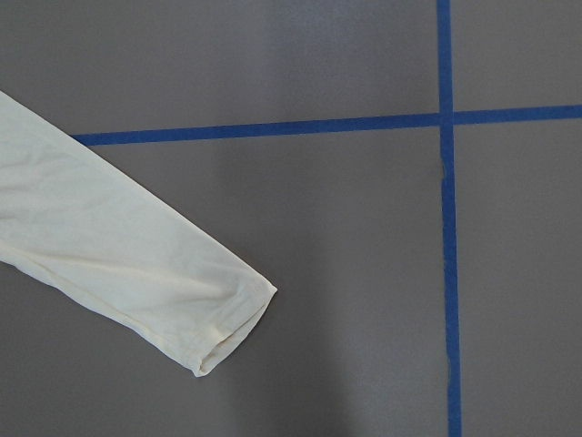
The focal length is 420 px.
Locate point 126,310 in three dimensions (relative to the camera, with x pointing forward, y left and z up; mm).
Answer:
(350, 138, -78)

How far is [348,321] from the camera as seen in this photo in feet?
1.10

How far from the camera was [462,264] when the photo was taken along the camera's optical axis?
1.064 feet

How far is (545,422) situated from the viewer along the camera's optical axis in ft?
1.05

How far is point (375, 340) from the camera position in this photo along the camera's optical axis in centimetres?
33.2

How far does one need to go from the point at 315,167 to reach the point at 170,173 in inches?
4.74

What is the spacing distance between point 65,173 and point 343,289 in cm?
25.4

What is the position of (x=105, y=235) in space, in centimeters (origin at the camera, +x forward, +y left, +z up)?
(35.4, 15.7, -1.5)

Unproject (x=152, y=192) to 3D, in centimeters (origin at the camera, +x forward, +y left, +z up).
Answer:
(35.2, 11.7, 2.1)

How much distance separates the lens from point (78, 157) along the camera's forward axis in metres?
0.36

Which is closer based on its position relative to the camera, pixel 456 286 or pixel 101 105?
pixel 456 286

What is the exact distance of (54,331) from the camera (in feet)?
1.19

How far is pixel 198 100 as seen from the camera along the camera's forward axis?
34.5cm

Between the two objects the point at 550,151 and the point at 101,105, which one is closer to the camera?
the point at 550,151

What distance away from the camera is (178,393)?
0.35 meters

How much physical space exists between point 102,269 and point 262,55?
22.1cm

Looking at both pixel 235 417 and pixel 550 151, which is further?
pixel 235 417

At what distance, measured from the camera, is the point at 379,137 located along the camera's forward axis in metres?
0.33

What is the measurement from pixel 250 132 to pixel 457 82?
165 millimetres

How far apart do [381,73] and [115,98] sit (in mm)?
220

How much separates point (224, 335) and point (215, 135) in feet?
0.53
